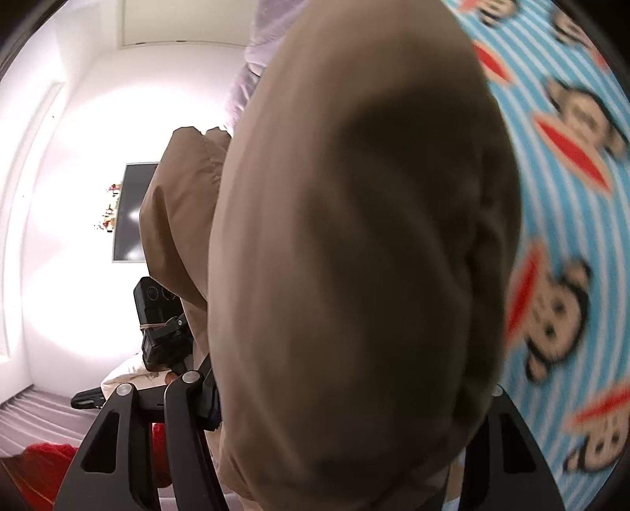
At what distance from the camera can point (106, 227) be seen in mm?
1234

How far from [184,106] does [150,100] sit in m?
0.374

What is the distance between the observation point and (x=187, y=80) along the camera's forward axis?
5.096 ft

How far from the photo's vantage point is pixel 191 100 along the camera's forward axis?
1.568 metres

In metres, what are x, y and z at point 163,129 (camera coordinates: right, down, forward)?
(-1.172, -1.125, 1.473)

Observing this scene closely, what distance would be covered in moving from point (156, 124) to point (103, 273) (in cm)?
125.2

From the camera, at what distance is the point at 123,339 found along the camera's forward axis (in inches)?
48.35

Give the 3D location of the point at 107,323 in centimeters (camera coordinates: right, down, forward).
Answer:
(-135.7, 37.6, 119.0)

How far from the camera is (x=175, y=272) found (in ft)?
0.436

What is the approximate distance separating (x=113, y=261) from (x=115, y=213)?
33.9 cm

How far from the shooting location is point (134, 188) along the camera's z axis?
1317 mm

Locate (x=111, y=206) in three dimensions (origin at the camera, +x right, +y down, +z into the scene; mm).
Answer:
(-1393, -435, 1253)

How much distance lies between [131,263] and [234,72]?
1996mm

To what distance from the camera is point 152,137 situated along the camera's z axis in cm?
143.3

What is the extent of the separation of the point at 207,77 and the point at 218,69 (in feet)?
0.572

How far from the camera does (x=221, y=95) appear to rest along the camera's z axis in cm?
167.0

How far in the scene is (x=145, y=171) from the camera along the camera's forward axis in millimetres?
1355
